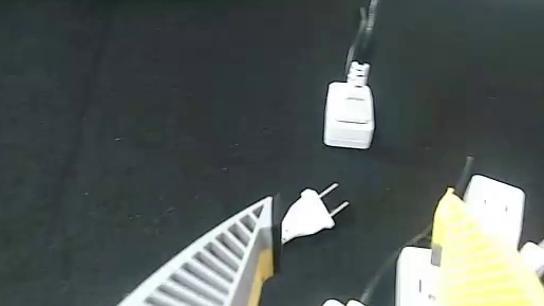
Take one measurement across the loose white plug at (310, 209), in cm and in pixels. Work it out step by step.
Actual span ≈ 2.4 cm
Endpoints: (304, 190), (318, 232)
Apparent span = √((318 - 304)² + (232 - 190)²) = 44 px
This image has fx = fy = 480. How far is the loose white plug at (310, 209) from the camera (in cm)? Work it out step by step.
Depth = focal length · actual span / apparent span = 480 · 2.4 / 44 = 26.2 cm
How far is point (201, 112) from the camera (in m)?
0.33
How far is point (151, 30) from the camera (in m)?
0.38
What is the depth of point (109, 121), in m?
0.31
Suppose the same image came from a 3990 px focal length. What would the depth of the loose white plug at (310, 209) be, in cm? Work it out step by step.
Depth = focal length · actual span / apparent span = 3990 · 2.4 / 44 = 217.6 cm
